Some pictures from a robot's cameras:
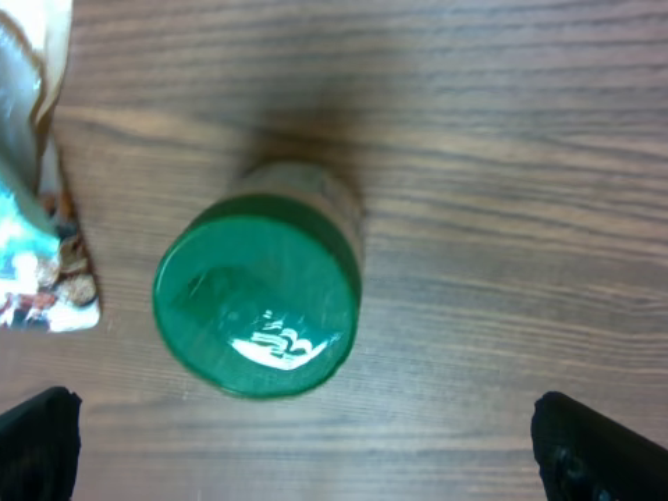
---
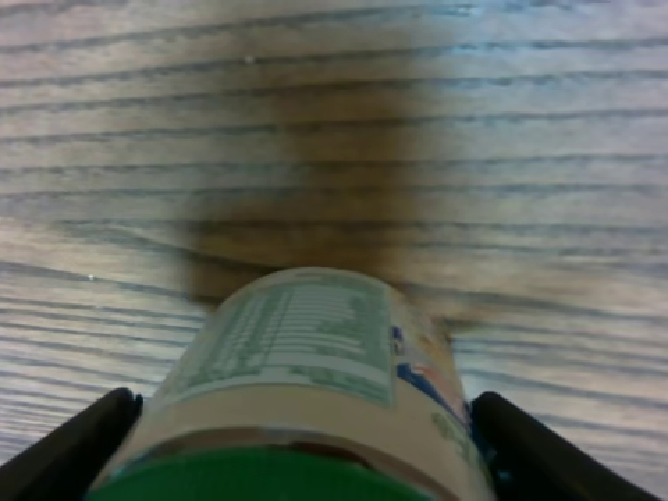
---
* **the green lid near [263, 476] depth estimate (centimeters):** 6
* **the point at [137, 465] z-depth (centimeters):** 6
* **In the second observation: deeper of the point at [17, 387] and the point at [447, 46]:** point at [17, 387]
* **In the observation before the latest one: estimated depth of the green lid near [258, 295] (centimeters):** 14
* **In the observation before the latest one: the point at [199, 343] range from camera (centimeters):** 14
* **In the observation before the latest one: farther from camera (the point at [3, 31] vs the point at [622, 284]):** point at [622, 284]
